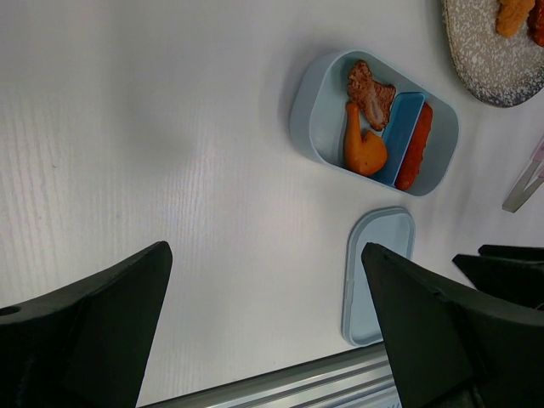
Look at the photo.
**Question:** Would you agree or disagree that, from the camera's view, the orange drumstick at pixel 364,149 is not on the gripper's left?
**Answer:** Agree.

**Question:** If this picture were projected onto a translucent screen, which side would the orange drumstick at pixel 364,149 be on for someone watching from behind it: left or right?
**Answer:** Left.

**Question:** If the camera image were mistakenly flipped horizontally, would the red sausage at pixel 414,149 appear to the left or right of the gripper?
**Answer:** Left.

